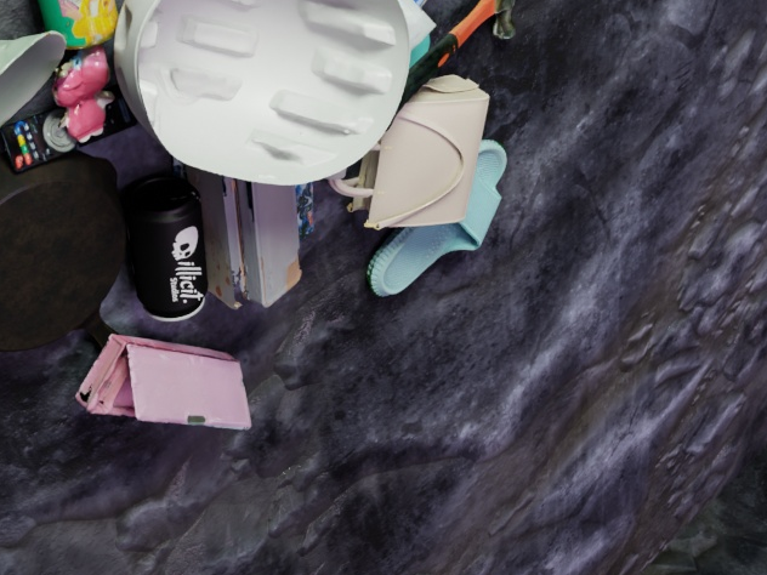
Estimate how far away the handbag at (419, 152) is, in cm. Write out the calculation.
Edge pixels: (363, 225), (489, 100)
Physical span ≈ 22.0 cm
Span in pixels = √((489 − 363)² + (225 − 100)²) = 177 px
Focal length ≈ 1110 px
Depth = focal length × physical span / span in pixels = 1110 × 22.0 / 177 = 138.0 cm
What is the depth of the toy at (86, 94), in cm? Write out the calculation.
Edge pixels: (79, 51), (87, 141)
Physical span ≈ 8.6 cm
Span in pixels = √((87 − 79)² + (141 − 51)²) = 90 px
Depth = focal length × physical span / span in pixels = 1110 × 8.6 / 90 = 106.1 cm
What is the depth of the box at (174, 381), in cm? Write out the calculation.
Edge pixels: (77, 392), (250, 418)
Physical span ≈ 20.1 cm
Span in pixels = √((250 − 77)² + (418 − 392)²) = 175 px
Depth = focal length × physical span / span in pixels = 1110 × 20.1 / 175 = 127.5 cm
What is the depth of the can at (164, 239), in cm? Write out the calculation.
Edge pixels: (158, 174), (172, 321)
Physical span ≈ 15.8 cm
Span in pixels = √((172 − 158)² + (321 − 174)²) = 148 px
Depth = focal length × physical span / span in pixels = 1110 × 15.8 / 148 = 118.5 cm
